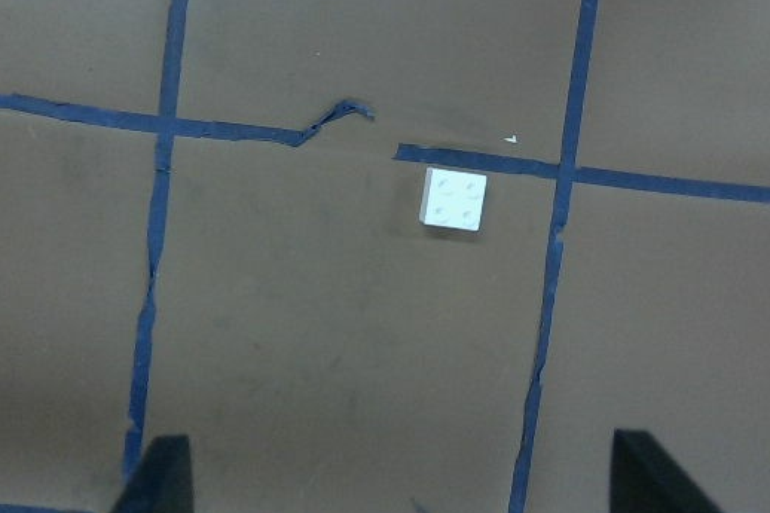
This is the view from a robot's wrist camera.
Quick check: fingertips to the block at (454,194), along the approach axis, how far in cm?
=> 24 centimeters
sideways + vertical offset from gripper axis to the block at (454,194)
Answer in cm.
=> right 5 centimeters / up 4 centimeters
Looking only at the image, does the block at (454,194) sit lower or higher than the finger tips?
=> higher
